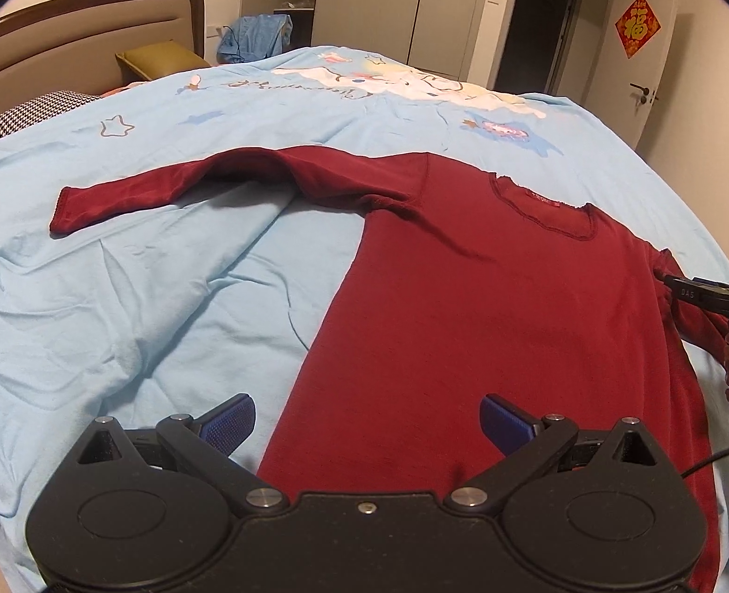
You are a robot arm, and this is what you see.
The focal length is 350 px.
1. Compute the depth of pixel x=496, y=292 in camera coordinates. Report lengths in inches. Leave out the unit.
10.7
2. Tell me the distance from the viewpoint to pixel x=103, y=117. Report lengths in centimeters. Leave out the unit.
48.2
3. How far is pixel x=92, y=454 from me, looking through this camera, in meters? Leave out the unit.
0.065
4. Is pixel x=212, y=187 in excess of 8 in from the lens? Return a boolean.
True
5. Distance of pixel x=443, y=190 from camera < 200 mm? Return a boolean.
False
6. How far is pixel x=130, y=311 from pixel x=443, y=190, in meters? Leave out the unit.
0.352
